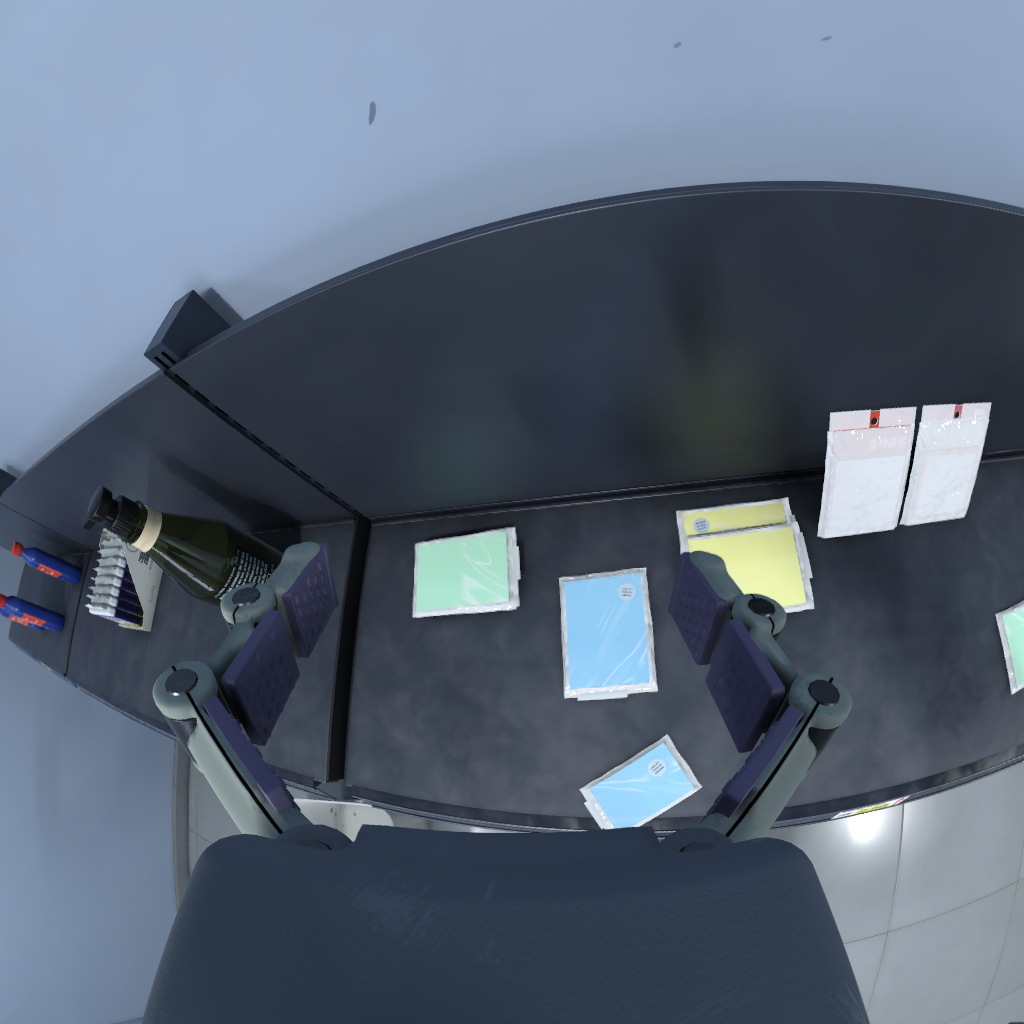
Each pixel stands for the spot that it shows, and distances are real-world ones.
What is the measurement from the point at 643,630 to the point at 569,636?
0.068 metres

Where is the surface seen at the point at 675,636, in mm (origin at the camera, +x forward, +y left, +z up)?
(387, -146, -111)

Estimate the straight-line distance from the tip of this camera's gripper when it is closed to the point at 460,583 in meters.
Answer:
0.329

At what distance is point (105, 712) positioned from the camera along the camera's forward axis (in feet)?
4.616

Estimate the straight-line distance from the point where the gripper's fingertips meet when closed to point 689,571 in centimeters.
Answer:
5.5

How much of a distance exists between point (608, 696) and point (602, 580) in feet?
0.352

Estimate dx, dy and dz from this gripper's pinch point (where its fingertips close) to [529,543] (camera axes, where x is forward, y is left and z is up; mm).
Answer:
(332, -20, -12)

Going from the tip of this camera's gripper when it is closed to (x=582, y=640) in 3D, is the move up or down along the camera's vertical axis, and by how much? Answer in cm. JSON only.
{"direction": "down", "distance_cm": 9.6}

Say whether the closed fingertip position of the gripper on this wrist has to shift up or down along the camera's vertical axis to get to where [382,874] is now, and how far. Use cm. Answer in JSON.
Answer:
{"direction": "down", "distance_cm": 1.8}

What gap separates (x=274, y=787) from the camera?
58mm

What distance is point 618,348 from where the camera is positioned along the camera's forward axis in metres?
0.278

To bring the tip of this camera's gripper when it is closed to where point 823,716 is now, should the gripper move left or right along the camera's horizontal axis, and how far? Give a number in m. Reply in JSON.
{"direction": "right", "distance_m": 0.064}

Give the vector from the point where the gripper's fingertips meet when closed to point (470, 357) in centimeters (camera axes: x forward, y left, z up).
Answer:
(15.4, 2.5, 12.2)

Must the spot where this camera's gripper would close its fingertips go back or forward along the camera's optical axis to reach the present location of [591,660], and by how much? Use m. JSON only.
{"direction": "forward", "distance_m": 0.257}

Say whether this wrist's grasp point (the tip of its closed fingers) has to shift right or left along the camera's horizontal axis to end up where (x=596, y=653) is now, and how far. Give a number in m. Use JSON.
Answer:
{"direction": "right", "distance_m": 0.078}

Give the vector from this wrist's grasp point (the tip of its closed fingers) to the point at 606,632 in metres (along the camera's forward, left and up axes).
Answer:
(0.263, -0.087, -0.088)

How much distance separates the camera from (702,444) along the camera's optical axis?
1.221 ft

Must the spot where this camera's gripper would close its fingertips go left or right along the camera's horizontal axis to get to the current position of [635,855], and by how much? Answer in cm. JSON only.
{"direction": "right", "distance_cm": 1.7}

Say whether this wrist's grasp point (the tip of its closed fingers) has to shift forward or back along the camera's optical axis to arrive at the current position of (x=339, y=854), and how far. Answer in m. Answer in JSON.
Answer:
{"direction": "back", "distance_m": 0.098}
